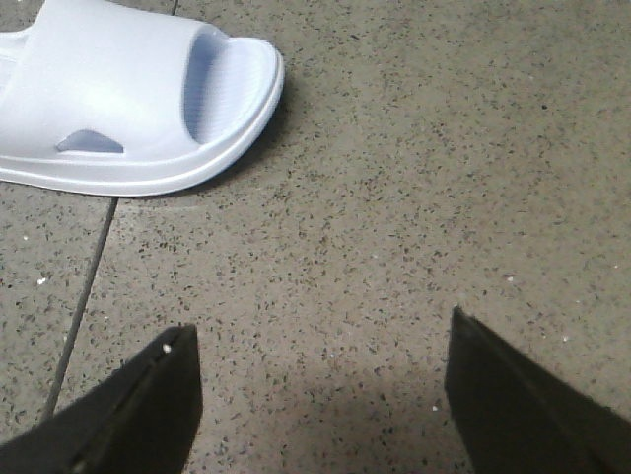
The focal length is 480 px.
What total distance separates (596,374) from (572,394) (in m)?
0.157

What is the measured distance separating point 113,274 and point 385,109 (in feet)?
0.574

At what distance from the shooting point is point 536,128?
0.281m

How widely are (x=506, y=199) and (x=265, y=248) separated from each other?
0.128 meters

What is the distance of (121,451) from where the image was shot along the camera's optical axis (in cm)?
7.5

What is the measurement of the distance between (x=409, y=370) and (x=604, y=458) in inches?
6.01

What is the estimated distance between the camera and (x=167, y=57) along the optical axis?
0.244 meters

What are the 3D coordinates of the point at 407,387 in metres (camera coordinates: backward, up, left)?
(-0.207, -0.069, -0.040)

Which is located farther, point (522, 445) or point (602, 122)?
point (602, 122)

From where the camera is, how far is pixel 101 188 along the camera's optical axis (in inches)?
9.79

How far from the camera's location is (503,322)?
0.221 metres

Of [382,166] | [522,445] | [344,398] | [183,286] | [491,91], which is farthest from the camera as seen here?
[491,91]

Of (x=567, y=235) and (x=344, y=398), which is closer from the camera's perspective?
(x=344, y=398)

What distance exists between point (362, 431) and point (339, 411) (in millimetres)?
12

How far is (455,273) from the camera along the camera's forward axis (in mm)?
234

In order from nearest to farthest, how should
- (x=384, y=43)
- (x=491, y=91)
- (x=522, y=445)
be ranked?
1. (x=522, y=445)
2. (x=491, y=91)
3. (x=384, y=43)

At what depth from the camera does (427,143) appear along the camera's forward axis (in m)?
0.275

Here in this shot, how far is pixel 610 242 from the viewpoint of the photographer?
0.797ft

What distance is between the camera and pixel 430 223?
24.8 centimetres

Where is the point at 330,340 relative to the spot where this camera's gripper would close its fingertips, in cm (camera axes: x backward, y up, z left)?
(-10.1, -1.9, -0.5)

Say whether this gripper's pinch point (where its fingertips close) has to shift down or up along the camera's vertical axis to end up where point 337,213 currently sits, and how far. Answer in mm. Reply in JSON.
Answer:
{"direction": "up", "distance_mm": 38}

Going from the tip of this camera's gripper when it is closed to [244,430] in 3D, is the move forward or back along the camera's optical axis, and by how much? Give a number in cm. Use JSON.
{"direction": "forward", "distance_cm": 8.2}

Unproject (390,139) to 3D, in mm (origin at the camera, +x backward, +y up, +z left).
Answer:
(-276, 49, -45)

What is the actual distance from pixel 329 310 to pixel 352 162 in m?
0.087

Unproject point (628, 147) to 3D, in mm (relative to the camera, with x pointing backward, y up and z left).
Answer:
(-274, 43, -177)

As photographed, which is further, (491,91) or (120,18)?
(491,91)

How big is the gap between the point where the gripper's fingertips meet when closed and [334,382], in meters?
0.098
